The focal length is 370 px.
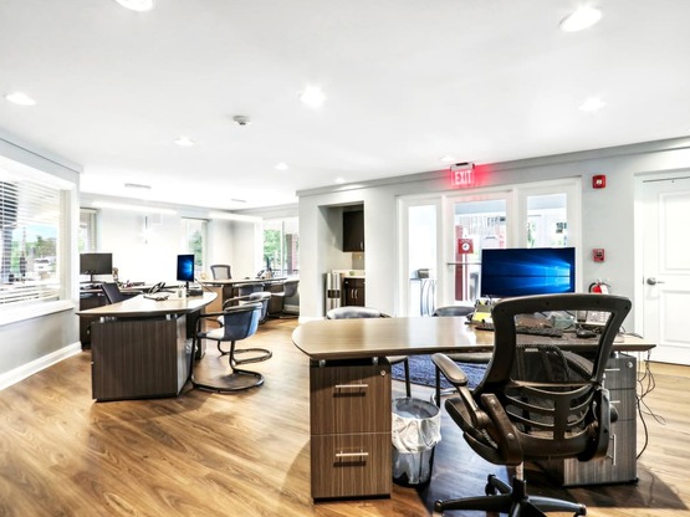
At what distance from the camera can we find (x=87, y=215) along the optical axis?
7085 mm

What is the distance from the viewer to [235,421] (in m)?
2.76

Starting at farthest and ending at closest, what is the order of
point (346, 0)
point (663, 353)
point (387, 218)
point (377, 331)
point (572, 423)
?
1. point (387, 218)
2. point (663, 353)
3. point (377, 331)
4. point (346, 0)
5. point (572, 423)

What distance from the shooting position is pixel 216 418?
2830 millimetres

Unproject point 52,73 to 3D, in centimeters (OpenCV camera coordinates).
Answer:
(-194, -123, 246)

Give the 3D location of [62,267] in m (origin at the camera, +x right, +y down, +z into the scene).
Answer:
(-3.52, 0.12, 4.62)

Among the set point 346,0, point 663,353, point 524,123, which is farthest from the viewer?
point 663,353

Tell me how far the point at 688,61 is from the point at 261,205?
7.66 m

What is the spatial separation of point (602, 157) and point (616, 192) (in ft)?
1.42

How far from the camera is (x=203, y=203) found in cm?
824

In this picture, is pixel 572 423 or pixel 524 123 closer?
pixel 572 423

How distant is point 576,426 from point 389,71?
225 centimetres

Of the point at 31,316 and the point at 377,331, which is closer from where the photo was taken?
the point at 377,331

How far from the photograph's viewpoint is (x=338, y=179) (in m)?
5.99

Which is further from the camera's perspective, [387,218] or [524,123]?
[387,218]

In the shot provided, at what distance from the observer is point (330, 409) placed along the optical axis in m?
1.80

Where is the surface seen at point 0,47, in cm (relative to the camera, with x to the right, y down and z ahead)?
(-199, -122, 214)

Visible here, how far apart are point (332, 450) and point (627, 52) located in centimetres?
285

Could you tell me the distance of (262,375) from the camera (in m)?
3.83

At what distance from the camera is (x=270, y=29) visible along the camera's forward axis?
200 centimetres

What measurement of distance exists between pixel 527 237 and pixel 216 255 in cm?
713

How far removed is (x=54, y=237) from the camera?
453 cm

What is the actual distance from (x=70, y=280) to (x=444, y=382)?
184 inches
